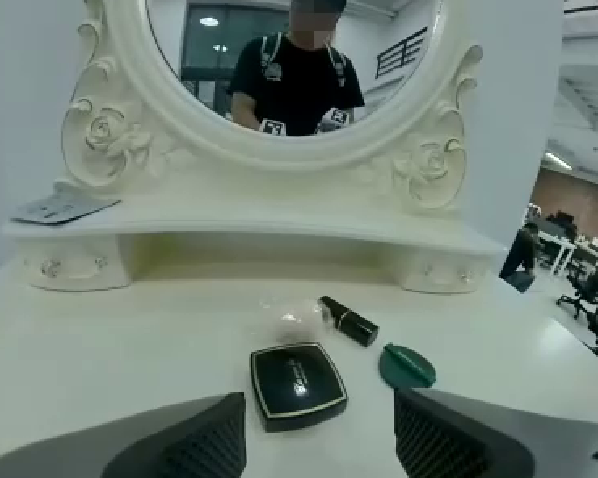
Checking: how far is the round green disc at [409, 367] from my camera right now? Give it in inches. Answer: 7.4 in
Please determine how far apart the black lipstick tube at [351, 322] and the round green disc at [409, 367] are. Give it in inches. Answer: 2.9 in
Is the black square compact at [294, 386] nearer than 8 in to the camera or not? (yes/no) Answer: yes
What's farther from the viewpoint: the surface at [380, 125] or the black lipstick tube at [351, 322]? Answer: the surface at [380, 125]
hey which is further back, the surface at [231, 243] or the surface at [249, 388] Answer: the surface at [231, 243]
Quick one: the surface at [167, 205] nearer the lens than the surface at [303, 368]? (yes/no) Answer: no
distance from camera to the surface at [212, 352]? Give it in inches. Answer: 7.9 in
